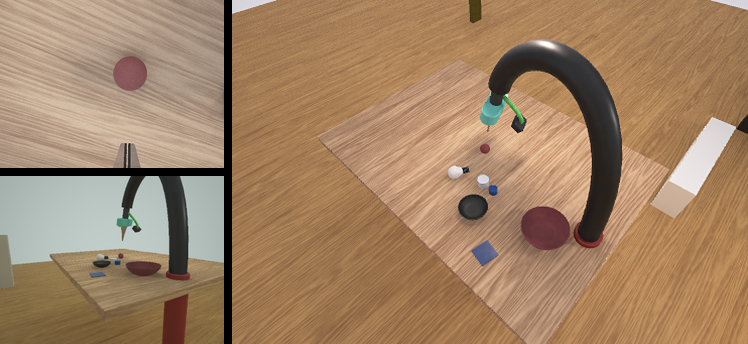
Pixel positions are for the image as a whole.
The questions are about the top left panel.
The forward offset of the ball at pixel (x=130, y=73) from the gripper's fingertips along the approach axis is 0.092 m.
